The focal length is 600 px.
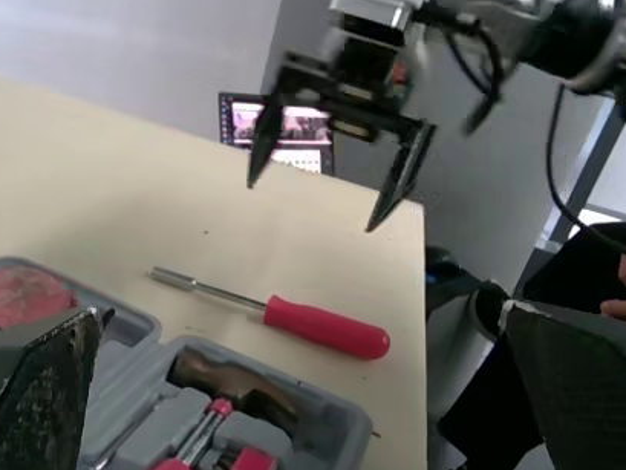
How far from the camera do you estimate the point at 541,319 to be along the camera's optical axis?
95 millimetres

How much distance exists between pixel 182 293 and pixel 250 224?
0.148m

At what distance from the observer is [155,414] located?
267 mm

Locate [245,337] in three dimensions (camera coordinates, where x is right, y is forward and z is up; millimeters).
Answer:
(-43, 377, -65)

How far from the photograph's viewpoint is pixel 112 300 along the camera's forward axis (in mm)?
335

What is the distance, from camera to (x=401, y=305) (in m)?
0.472

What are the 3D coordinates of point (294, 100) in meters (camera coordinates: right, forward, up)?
(-0.013, 0.400, 0.088)

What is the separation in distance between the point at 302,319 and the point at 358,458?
0.422 ft

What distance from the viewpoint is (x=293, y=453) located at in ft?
0.899

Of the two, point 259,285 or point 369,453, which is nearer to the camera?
point 369,453

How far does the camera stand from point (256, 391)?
0.302 m

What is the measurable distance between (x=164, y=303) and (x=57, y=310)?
0.286ft

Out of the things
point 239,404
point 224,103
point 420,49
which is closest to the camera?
point 239,404

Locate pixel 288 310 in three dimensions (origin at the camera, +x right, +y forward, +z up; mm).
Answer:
(-17, 399, -50)

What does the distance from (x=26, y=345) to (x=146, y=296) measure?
328 mm

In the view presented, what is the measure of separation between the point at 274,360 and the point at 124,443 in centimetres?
13.1

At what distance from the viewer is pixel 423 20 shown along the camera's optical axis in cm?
36.7

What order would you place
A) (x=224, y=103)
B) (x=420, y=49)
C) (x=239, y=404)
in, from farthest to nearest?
(x=224, y=103) → (x=420, y=49) → (x=239, y=404)

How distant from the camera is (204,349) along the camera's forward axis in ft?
1.055

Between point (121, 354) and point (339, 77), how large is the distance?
0.681ft

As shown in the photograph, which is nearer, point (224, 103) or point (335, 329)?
point (335, 329)

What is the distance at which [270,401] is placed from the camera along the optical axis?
0.980ft
